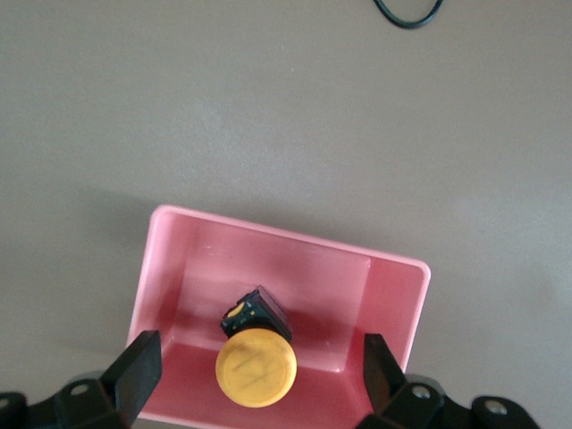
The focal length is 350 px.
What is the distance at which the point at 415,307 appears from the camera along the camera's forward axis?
0.599ft

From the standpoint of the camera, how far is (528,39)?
0.246 metres

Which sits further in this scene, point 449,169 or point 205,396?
point 449,169

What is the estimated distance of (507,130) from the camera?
0.819 feet

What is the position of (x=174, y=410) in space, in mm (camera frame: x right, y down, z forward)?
(-60, 103, 181)

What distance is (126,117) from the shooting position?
22.9cm

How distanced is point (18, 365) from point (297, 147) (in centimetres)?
24.2

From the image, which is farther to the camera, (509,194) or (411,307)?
(509,194)

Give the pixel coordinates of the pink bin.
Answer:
(296, 247)

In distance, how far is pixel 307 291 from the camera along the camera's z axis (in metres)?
0.246

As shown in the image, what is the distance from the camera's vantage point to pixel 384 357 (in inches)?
4.97

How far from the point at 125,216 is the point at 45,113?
85 mm

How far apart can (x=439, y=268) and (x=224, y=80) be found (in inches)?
7.96

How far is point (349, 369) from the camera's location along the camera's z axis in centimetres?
24.5

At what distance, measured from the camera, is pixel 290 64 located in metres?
0.235

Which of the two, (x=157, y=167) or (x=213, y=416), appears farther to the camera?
(x=157, y=167)

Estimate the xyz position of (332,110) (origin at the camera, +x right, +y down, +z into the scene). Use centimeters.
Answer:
(3.1, -7.3, 23.9)

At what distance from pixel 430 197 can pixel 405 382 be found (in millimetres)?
163

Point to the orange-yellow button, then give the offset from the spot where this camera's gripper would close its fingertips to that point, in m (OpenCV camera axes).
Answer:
(256, 366), offset (-0.005, 0.012, 0.000)
